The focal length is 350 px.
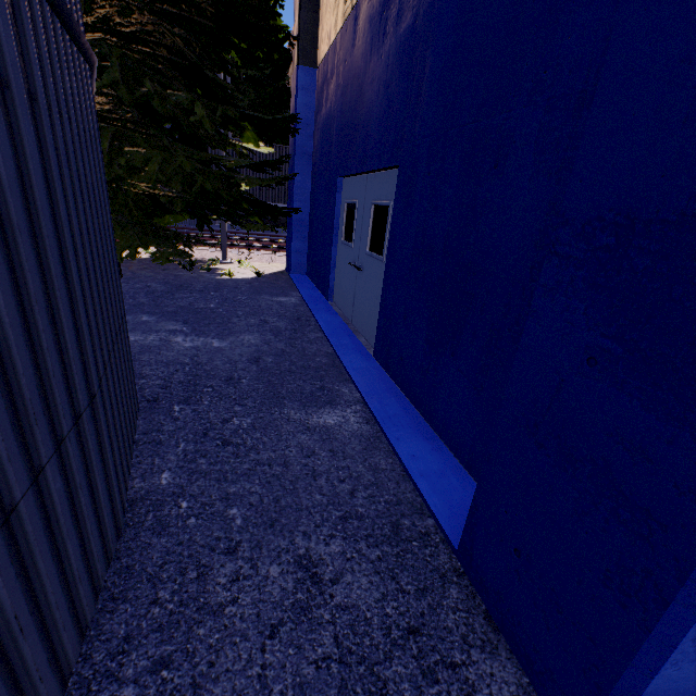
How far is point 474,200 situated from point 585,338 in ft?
6.03

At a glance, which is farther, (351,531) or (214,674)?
(351,531)

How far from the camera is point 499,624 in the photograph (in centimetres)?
187

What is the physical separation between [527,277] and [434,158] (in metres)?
1.80

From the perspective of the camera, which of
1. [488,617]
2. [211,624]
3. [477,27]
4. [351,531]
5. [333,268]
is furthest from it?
[333,268]

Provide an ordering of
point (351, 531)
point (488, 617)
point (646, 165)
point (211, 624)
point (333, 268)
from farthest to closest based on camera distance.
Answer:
point (333, 268), point (351, 531), point (488, 617), point (211, 624), point (646, 165)

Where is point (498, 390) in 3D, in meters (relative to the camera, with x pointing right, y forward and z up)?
(1.11, 2.57, -0.32)

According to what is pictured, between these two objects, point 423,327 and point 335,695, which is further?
point 423,327

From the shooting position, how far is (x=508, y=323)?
2.46 m

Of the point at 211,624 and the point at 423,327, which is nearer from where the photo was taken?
the point at 211,624

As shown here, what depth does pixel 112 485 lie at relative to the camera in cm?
204

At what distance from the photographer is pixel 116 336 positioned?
8.38 feet

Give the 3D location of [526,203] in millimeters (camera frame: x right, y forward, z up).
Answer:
(1178, 2291, 949)

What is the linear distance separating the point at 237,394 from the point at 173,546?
1.85 m

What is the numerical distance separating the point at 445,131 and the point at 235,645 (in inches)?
158

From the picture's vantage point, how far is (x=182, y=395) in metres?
3.70

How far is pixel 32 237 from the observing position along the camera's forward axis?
4.23ft

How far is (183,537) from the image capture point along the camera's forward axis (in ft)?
7.16

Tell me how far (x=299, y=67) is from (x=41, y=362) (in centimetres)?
982

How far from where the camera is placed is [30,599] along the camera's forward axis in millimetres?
1246

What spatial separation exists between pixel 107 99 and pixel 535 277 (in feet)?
16.8

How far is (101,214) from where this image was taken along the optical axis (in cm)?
237

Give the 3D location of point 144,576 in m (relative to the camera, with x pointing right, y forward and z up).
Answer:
(-1.14, 1.94, -1.28)
